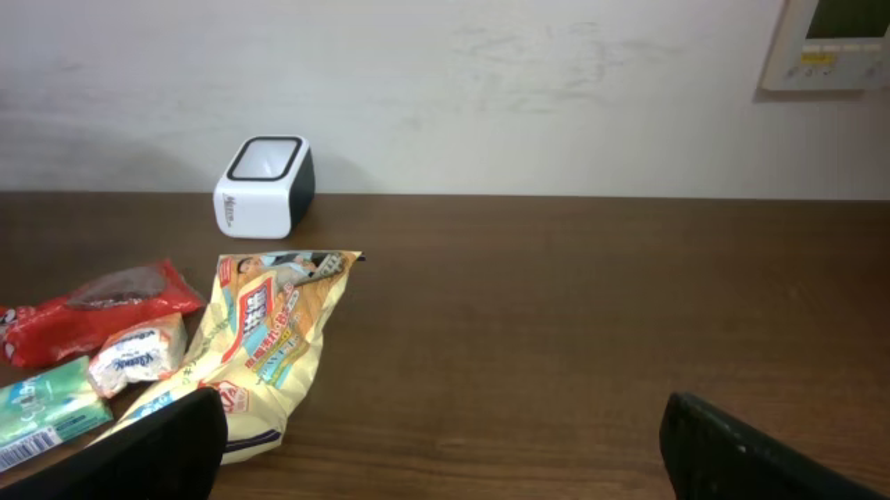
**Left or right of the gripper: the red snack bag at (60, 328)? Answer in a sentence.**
Pretty sure it's left.

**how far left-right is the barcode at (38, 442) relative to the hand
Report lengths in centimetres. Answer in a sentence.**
It comes to 24.5 cm left.

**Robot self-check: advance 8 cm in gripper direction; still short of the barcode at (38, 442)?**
Yes.

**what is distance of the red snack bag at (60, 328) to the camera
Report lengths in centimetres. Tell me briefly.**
33.4 cm from the camera.

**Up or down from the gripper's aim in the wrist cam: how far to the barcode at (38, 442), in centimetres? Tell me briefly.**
Around 14.9 cm down, I think.

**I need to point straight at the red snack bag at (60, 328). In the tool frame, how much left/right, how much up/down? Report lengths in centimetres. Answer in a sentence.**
You'd move 28.6 cm left and 12.2 cm down.

